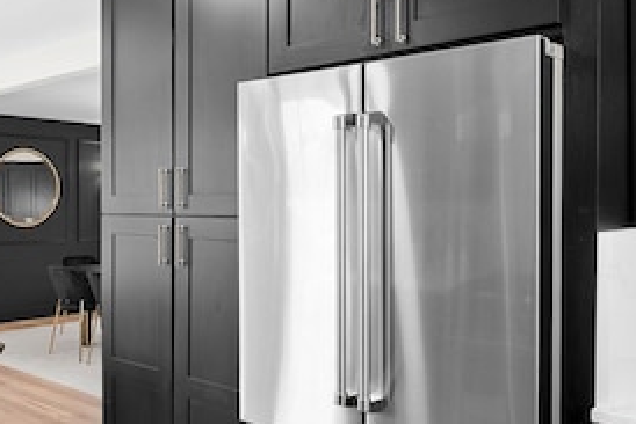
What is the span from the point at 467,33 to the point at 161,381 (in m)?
1.70

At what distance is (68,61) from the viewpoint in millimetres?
4559

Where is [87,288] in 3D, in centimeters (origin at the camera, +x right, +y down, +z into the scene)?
(-209, 69, 651)

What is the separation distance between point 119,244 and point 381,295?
1.36 m

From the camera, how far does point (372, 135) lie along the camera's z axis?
2027 mm

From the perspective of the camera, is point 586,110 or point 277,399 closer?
point 586,110

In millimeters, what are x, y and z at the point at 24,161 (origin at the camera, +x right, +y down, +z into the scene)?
(-3398, -591, 8252)

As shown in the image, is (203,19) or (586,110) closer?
(586,110)

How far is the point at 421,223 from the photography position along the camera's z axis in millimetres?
1970

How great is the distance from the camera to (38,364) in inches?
242

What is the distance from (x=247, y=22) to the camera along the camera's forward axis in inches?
99.6

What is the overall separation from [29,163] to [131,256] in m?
6.03

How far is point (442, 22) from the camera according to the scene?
2.05m

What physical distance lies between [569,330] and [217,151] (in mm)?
1303

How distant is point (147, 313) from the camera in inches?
112

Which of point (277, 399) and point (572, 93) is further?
point (277, 399)

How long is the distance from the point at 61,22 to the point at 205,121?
1.95 m

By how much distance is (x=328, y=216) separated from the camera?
2.14 metres

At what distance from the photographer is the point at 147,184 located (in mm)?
2873

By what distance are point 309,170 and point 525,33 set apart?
677 mm

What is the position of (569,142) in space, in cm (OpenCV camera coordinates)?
(59, -17, 187)
